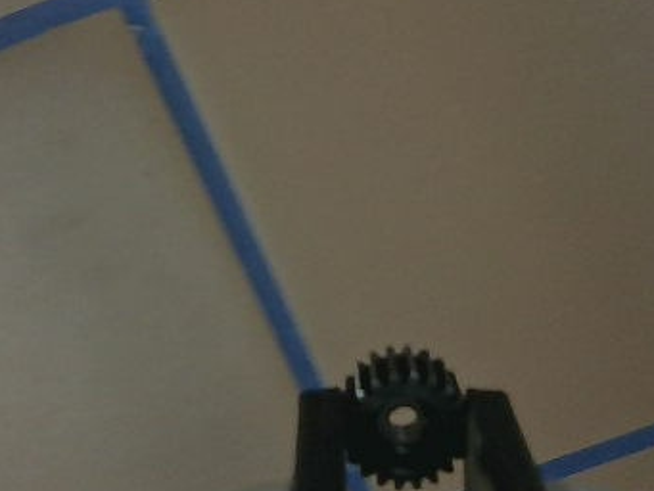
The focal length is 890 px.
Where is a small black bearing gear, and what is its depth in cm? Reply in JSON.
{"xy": [407, 419], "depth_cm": 15.4}
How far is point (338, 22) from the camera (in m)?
0.312
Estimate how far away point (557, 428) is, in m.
0.362
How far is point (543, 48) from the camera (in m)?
0.315
